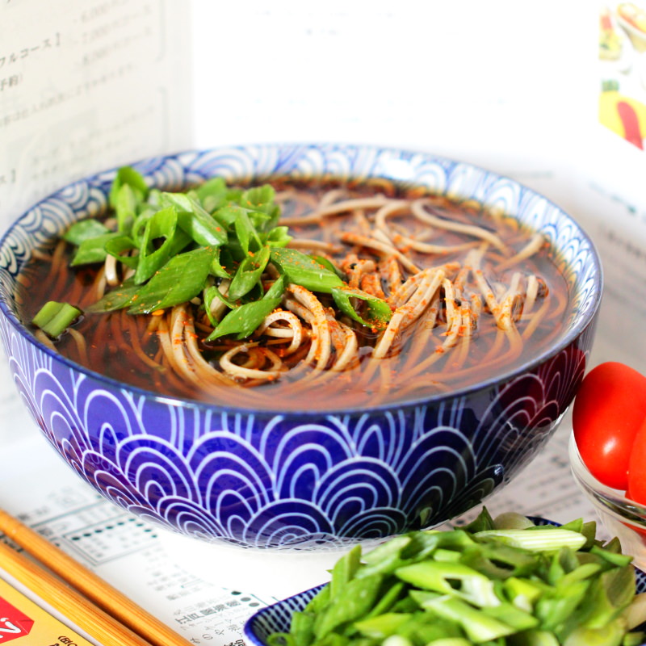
### Can you tell how far the chopped green onion located at x=56, y=317 is from the camera? In inches, please.
approximately 14.6 inches

### What's the depth of the spot at x=505, y=225 in this frame? In inches, please.
approximately 17.1 inches

### How far away from the viewer does the spot at x=618, y=196 sit? In inches, please.
approximately 17.8 inches

### Along the viewing direction, how far away is the spot at x=372, y=78? In inches, please.
approximately 19.2 inches

### What's the distance to the spot at x=121, y=127 from the camera position? In inches, please.
approximately 18.8 inches

### The chopped green onion located at x=56, y=317 from the spot at x=372, y=78, distance? In inches, please.
approximately 6.8 inches

